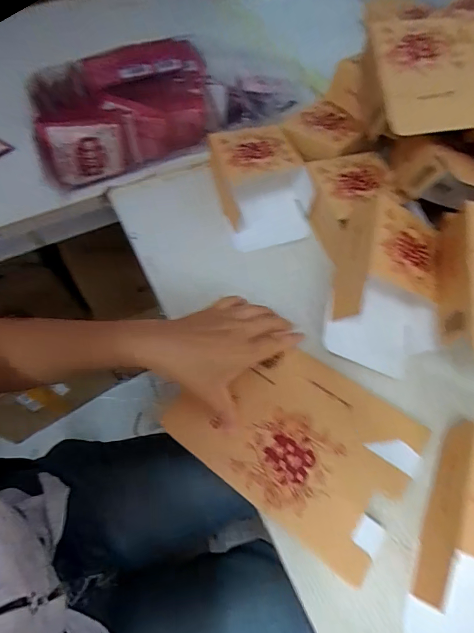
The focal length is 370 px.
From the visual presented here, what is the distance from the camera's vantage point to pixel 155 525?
1.620 feet

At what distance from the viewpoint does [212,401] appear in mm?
351

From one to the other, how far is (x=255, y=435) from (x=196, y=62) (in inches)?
19.46

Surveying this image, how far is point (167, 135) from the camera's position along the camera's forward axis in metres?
0.532

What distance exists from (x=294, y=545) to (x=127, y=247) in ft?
2.032

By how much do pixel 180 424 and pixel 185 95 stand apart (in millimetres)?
440

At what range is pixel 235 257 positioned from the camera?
49.9 cm

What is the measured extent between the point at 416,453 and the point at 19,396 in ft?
2.930

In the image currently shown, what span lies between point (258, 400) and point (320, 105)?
446 millimetres

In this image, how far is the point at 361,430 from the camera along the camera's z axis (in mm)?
351

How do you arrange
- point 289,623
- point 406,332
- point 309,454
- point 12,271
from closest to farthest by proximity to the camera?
point 309,454, point 406,332, point 289,623, point 12,271

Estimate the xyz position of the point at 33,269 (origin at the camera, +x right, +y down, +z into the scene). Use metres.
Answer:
(-0.422, -0.097, 0.775)

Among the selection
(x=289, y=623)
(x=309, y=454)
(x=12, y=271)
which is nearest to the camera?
(x=309, y=454)

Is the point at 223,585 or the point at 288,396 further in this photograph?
the point at 223,585

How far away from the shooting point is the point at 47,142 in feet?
1.529

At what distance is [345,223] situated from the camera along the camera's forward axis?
0.429 m

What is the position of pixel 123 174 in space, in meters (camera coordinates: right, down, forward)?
(-0.164, -0.205, 0.539)

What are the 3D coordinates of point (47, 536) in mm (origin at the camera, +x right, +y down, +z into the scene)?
(-193, 223, 379)

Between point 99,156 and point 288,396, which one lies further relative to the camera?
point 99,156

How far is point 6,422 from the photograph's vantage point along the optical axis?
2.978ft

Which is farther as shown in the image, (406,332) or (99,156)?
(99,156)

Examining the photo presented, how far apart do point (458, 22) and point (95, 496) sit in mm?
755

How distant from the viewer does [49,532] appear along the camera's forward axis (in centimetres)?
38.3
